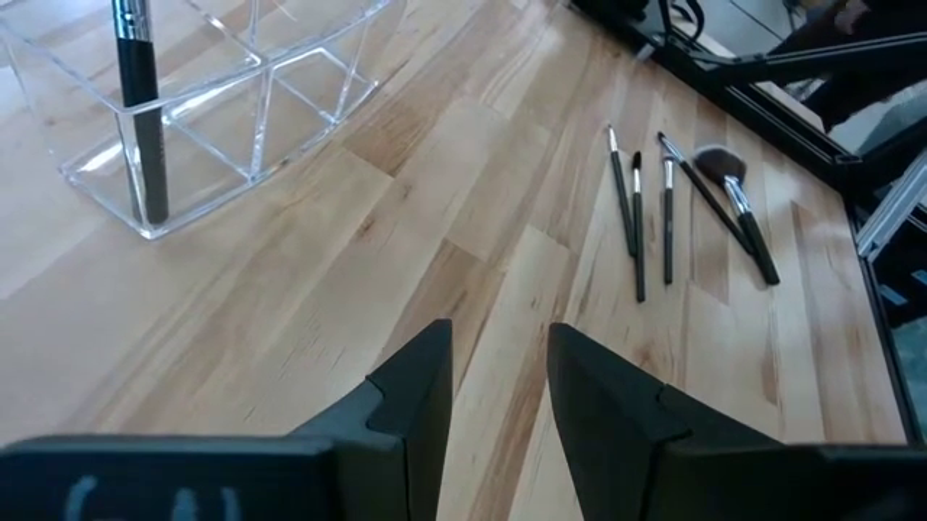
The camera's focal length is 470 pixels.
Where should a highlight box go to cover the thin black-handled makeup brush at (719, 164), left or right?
right
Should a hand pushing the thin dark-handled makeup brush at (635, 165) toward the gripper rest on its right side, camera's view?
yes
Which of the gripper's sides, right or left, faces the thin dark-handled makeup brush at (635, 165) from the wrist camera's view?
right
